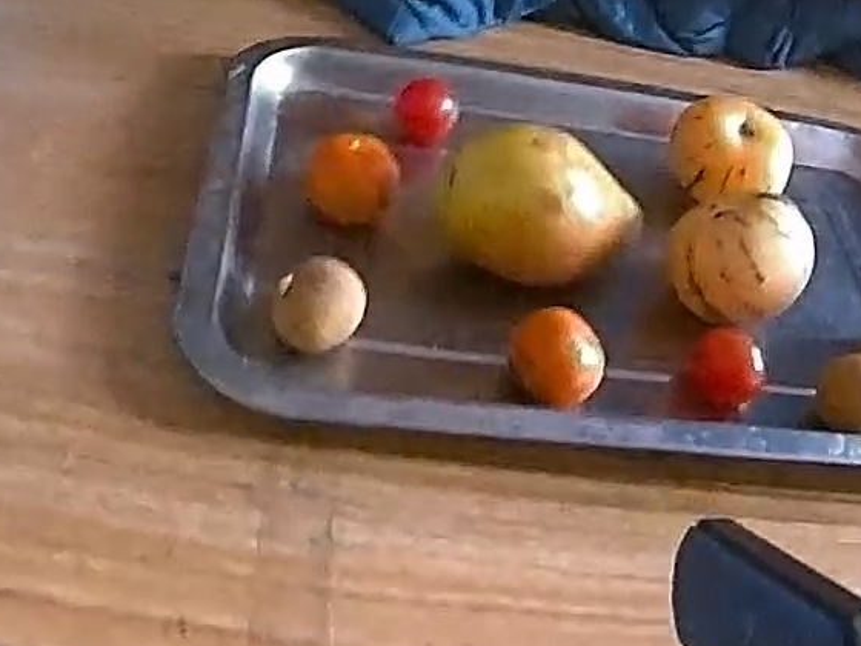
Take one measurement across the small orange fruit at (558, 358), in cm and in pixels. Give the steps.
Physical size ≈ 3.0 cm
Edges: (523, 318), (590, 395)
Size in pixels = √((590 - 523)² + (395 - 318)²) = 102 px
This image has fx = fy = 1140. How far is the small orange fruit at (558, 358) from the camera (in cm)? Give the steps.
Distance = focal length · physical size / size in pixels = 1140 · 3.0 / 102 = 33.5 cm
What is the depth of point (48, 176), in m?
0.39
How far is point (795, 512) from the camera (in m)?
0.31
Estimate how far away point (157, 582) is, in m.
0.27
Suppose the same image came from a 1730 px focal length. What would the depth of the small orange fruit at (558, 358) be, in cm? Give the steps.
Distance = focal length · physical size / size in pixels = 1730 · 3.0 / 102 = 50.9 cm
